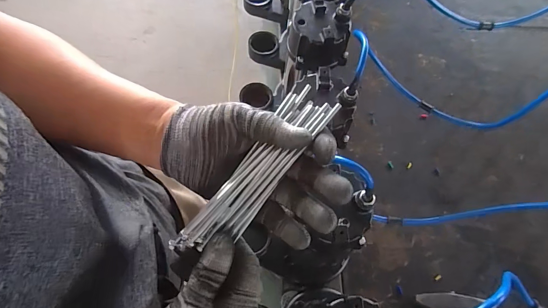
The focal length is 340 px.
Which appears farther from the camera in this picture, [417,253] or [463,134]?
[463,134]

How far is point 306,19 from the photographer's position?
1.678ft

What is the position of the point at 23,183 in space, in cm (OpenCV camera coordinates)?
(-16.0, 1.9, 21.3)

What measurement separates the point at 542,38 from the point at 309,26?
2.210 feet

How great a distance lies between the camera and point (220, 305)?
262 mm

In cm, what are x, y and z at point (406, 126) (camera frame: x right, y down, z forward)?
(27.9, -5.9, 70.6)

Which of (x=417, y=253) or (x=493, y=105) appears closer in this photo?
(x=417, y=253)

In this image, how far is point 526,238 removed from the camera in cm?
60.9

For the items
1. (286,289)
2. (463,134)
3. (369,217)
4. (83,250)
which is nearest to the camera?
(83,250)

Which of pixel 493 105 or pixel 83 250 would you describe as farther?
pixel 493 105

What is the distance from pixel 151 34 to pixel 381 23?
1.326 metres

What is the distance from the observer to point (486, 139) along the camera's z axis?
69.4cm

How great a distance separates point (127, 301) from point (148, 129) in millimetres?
178

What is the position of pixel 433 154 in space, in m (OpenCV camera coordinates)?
(0.322, 0.001, 0.678)

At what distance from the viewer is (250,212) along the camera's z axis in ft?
0.950

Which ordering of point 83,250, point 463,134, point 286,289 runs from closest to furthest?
point 83,250 → point 286,289 → point 463,134

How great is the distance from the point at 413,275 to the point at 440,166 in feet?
0.732

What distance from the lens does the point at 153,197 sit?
1.654 feet

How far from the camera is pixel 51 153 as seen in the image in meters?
0.244

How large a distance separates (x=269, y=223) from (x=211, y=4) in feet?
6.277

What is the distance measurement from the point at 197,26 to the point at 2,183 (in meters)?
1.844

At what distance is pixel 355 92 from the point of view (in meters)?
0.430

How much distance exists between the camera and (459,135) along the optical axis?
27.58 inches
